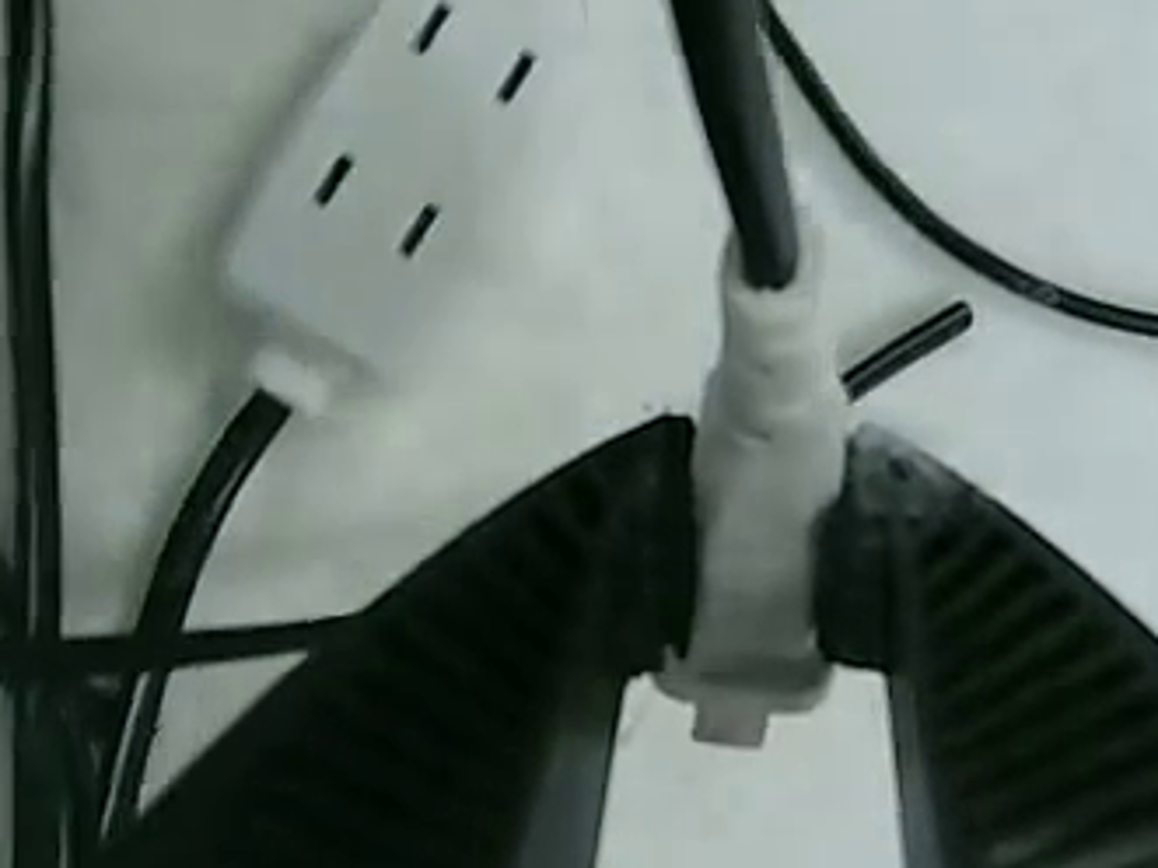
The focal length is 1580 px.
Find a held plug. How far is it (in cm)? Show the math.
Location: (771, 379)
Edges: (693, 465), (842, 487)
Apparent size = sqrt((842 - 693)^2 + (487 - 465)^2) = 151 px
Actual size: about 1.2 cm
Distance from the camera = focal length * actual size / apparent size = 1580 * 1.2 / 151 = 12.6 cm
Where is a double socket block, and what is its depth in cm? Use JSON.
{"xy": [411, 176], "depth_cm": 19.8}
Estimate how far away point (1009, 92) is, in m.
0.223
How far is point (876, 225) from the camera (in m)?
0.218
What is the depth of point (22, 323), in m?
0.203
